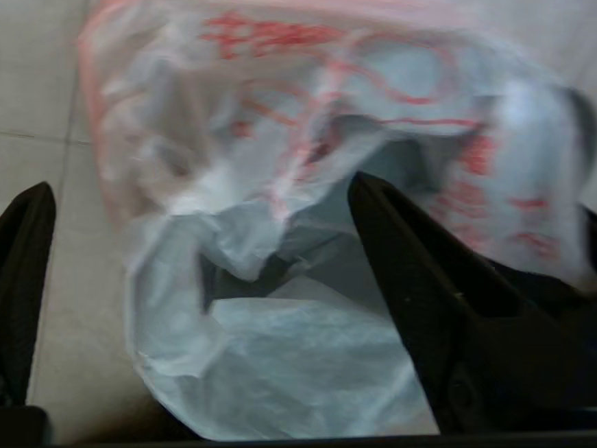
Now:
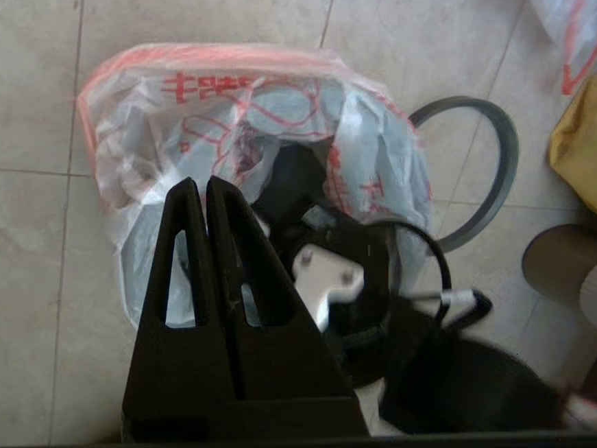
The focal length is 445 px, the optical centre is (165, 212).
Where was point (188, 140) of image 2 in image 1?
[249, 119]
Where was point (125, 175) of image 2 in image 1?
[144, 167]
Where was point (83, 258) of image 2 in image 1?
[78, 242]
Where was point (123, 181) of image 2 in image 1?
[140, 176]
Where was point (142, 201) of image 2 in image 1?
[170, 210]
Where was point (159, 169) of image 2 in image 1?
[199, 162]
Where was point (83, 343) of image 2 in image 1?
[72, 337]
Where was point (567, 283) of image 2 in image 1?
out of view
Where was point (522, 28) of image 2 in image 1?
out of view
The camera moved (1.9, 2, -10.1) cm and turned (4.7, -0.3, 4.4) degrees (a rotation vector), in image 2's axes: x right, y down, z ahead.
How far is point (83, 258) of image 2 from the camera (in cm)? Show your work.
Same point in image 1: (78, 242)
Lens distortion: small
Without the rotation = (78, 242) rotated by (-4.7, 0.3, -4.4) degrees = (84, 285)
Shift in y = 285 - 258 = 27 px
Pixels from centre = 285 - 212 = 73 px
Depth = (focal length * move down - pixels from centre * move ahead) / shift = (445 * 2 - 73 * (-10.1)) / 27 = (890 - (-737.3)) / 27 = 1627.3 / 27 = 60.3 cm
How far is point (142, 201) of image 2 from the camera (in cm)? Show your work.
Same point in image 1: (170, 210)
Lens distortion: small
Without the rotation = (170, 210) rotated by (-4.7, 0.3, -4.4) degrees = (174, 246)
Shift in y = 246 - 201 = 45 px
Pixels from centre = 246 - 212 = 34 px
Depth = (focal length * move down - pixels from centre * move ahead) / shift = (445 * 2 - 34 * (-10.1)) / 45 = (890 - (-343.4)) / 45 = 1233.4 / 45 = 27.4 cm
